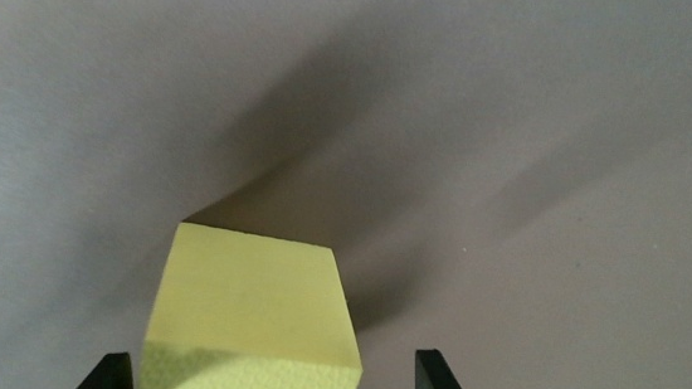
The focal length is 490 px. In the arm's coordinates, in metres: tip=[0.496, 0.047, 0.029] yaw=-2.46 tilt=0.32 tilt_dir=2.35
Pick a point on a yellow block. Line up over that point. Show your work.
Yellow block: at (248, 375)
Where the gripper would land: (275, 358)
Offset right in the picture ≈ -0.006 m
Offset up in the picture ≈ 0.023 m, after correcting for the viewing angle (in raw pixels, the point is below the landing spot)
Picture right, in the arm's axes = (cos(yaw), sin(yaw)) = (cos(-2.46), sin(-2.46)) = (-0.777, -0.630)
Picture up, in the arm's axes = (-sin(yaw), cos(yaw)) = (0.630, -0.777)
Move = offset right · picture right + offset up · picture up = -0.006 · (-0.777, -0.630) + 0.023 · (0.630, -0.777) = (0.019, -0.014) m
Target = tip + move = (0.496, 0.047) + (0.019, -0.014) = (0.515, 0.033) m
Length of the move = √(0.019² + (-0.014)²) = 0.024 m
Already lined up (within 0.02 m)? 0.024 ≥ 0.02, so no
